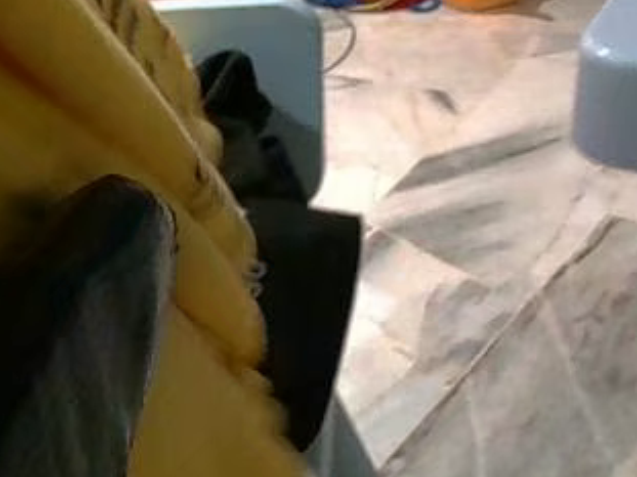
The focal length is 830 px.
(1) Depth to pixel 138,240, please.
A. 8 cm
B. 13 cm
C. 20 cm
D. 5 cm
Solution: A. 8 cm
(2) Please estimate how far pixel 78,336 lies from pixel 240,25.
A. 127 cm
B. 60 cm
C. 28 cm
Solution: B. 60 cm
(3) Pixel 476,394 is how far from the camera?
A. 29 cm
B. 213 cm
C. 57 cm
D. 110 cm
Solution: D. 110 cm
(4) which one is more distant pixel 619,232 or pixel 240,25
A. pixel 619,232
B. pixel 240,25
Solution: A. pixel 619,232
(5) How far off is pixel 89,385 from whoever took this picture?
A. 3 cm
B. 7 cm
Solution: B. 7 cm
